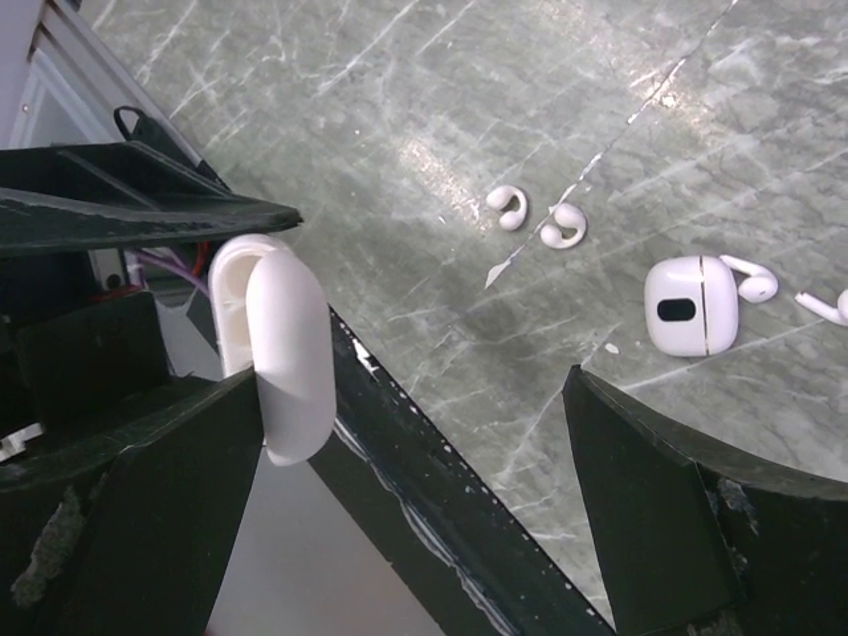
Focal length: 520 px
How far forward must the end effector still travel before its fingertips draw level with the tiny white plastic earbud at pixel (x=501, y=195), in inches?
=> 7.2 in.
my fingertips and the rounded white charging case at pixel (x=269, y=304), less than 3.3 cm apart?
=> No.
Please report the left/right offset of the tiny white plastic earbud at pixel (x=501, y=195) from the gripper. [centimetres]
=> 4.6 cm right.
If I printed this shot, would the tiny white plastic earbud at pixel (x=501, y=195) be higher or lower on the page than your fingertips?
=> Higher.
